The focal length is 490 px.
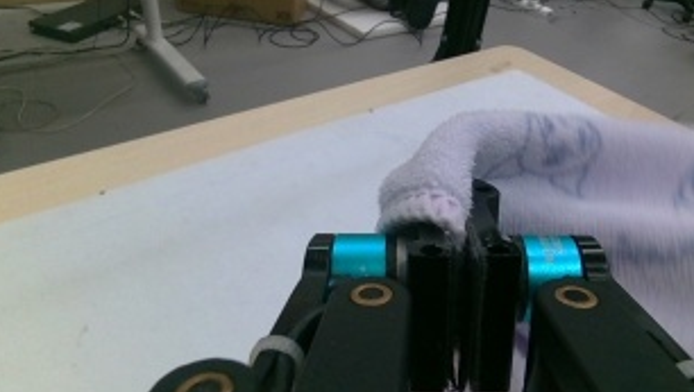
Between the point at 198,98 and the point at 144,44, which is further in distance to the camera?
the point at 144,44

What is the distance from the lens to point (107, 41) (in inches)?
74.26

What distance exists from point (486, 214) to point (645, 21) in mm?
3406

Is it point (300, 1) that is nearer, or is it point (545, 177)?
point (545, 177)

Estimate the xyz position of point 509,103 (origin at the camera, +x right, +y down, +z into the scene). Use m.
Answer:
(0.148, -0.085, 0.435)

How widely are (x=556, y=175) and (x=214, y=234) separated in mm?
185

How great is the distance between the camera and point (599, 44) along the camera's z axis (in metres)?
2.398

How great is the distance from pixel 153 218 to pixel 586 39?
265.6 cm

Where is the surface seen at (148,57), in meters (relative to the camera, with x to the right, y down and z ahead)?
(-0.703, -0.495, 1.818)

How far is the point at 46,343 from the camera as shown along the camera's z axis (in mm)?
218

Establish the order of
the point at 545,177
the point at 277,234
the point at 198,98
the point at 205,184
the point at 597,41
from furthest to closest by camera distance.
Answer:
1. the point at 597,41
2. the point at 198,98
3. the point at 205,184
4. the point at 277,234
5. the point at 545,177

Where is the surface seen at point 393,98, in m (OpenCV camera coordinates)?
(0.043, -0.088, 0.442)

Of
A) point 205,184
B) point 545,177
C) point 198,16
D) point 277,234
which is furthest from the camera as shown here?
point 198,16

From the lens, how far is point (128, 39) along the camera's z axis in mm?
1915

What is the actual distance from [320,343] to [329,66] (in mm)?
1873

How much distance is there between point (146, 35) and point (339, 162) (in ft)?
5.544

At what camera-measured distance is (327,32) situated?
2.122 meters

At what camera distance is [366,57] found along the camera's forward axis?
1958 mm

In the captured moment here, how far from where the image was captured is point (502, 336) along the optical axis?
0.264 feet

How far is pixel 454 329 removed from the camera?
85 mm

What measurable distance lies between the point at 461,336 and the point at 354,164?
256 millimetres

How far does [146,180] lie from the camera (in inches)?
12.06

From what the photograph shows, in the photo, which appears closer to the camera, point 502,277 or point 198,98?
point 502,277
